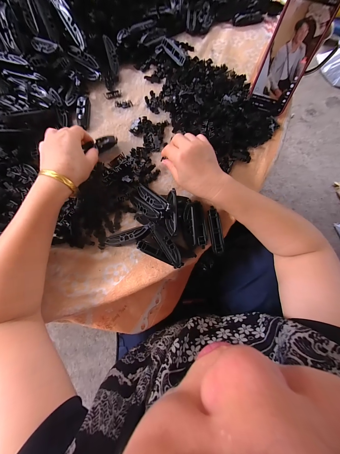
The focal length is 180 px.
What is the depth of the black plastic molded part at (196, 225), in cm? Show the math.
Edges: (191, 201), (196, 247)
Physical size ≈ 7.5 cm
Size in pixels = sqrt((196 - 191)^2 + (247 - 201)^2) = 46 px
Distance = focal length * physical size / size in pixels = 180 * 7.5 / 46 = 29.3 cm
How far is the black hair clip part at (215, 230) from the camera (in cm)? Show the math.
Edges: (210, 206), (219, 254)
Physical size ≈ 8.2 cm
Size in pixels = sqrt((219 - 210)^2 + (254 - 206)^2) = 49 px
Distance = focal length * physical size / size in pixels = 180 * 8.2 / 49 = 30.1 cm
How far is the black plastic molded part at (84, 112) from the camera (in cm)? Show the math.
Edges: (85, 95), (85, 130)
Physical size ≈ 6.8 cm
Size in pixels = 130 - 95 = 35 px
Distance = focal length * physical size / size in pixels = 180 * 6.8 / 35 = 35.0 cm
